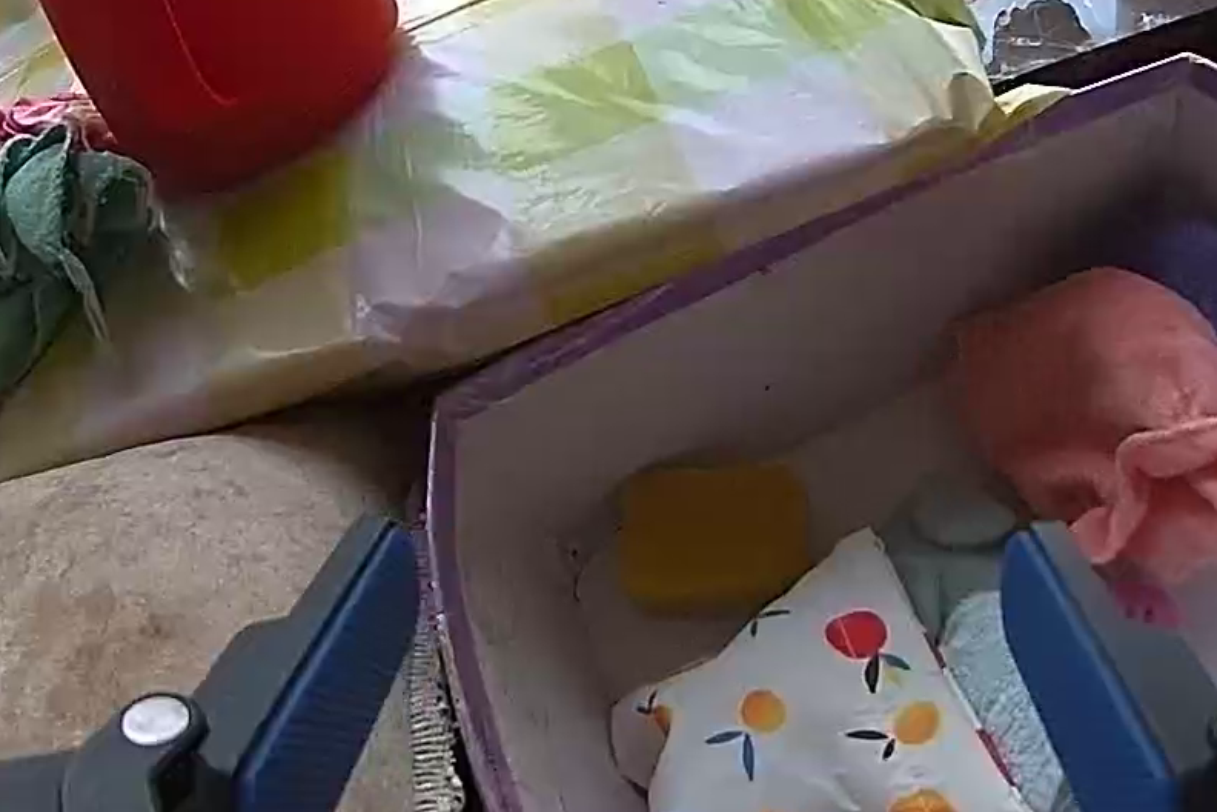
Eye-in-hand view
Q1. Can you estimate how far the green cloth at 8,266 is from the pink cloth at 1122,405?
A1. 390 mm

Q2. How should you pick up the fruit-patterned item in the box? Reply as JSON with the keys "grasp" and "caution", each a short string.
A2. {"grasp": "pinch a raised fold or corner between the jaws", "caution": "avoid catching the box wall or nearby cloths"}

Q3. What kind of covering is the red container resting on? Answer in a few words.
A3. A shiny green, yellow and white checked covering

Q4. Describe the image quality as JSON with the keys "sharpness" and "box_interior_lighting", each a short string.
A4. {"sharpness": "somewhat soft and smeared", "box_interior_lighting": "dim and shadowed"}

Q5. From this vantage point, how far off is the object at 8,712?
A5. 150 mm

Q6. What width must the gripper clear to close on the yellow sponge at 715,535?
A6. 70 mm

